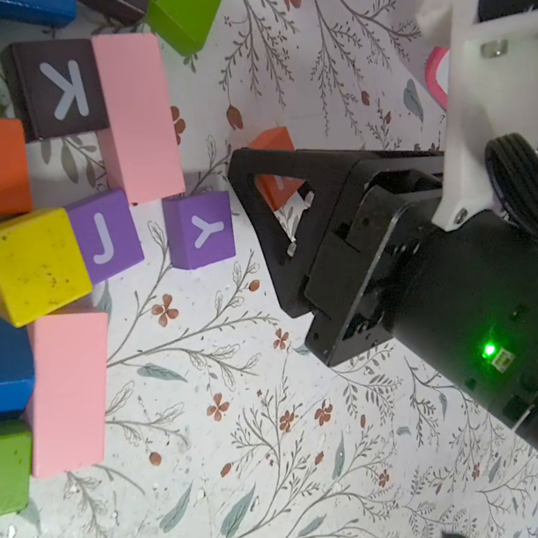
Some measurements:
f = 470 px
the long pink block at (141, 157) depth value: 19.0cm
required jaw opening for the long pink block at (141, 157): 2.6cm
